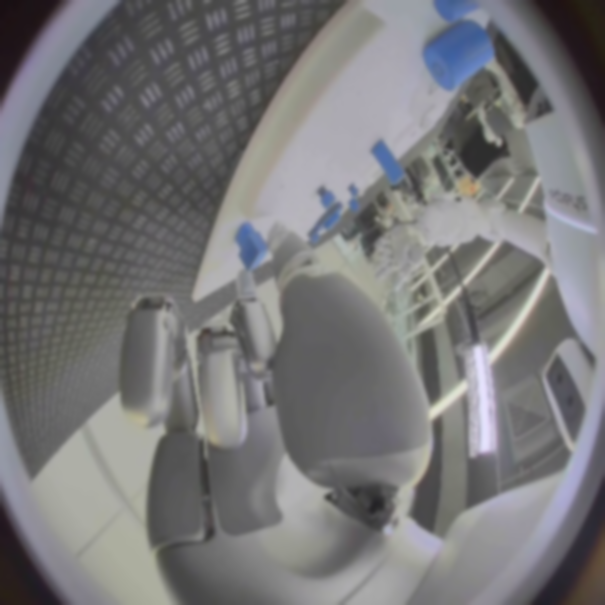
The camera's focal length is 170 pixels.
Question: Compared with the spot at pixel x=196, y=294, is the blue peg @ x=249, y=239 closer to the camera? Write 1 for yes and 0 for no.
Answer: 1

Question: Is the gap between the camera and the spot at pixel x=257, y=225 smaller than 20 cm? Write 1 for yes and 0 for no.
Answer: 1

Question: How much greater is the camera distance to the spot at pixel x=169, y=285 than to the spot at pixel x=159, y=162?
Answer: 7.3 cm

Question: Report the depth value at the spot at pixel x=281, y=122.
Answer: 6.6 cm

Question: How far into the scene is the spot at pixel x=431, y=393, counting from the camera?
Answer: 199.5 cm

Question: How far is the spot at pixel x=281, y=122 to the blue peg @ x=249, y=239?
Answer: 7.6 cm

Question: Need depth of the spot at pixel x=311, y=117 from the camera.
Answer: 6.5 cm

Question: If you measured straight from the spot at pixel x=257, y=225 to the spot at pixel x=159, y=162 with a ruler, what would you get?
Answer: 9.5 cm

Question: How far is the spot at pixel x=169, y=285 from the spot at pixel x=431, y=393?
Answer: 292.5 cm

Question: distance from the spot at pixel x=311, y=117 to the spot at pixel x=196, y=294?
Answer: 17.3 cm

